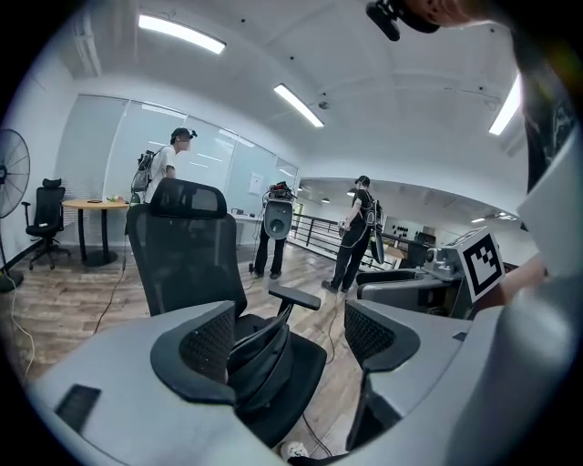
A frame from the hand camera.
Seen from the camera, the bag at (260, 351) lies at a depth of 12 in.
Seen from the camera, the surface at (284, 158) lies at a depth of 139 in.
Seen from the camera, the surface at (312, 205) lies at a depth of 189 in.
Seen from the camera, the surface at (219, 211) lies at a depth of 26 in.
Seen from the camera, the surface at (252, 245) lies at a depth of 133 in.
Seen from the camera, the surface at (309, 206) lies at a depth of 192 in.
